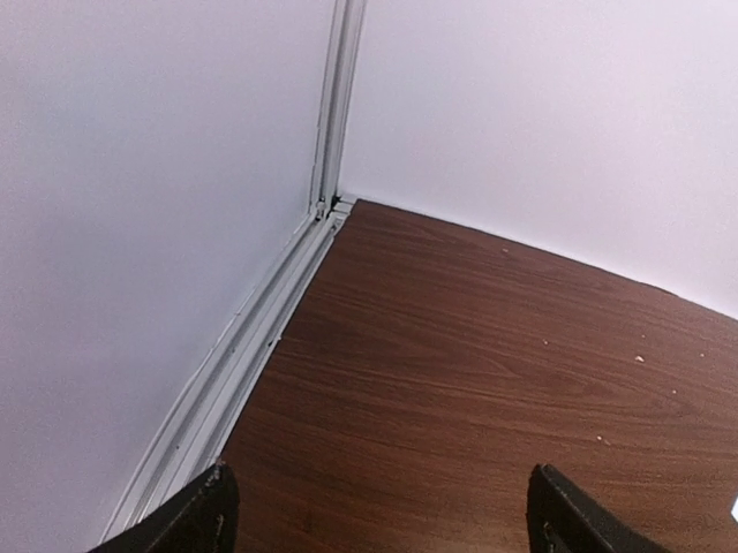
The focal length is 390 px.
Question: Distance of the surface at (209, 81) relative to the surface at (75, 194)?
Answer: 11.8 cm

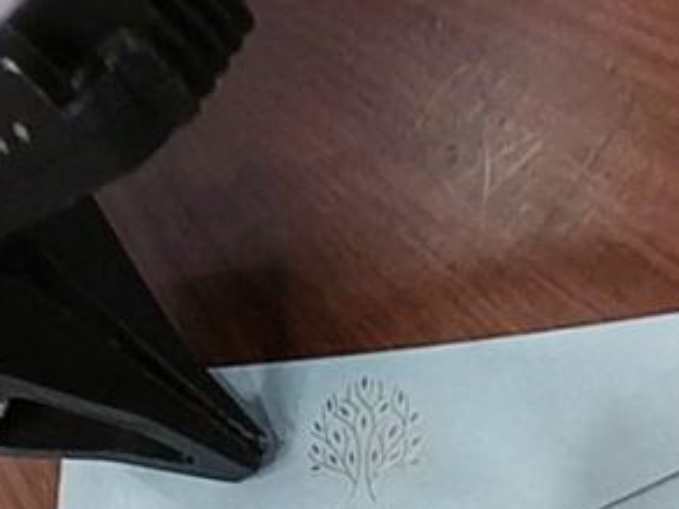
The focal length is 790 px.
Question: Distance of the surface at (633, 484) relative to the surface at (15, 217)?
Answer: 12.1 cm

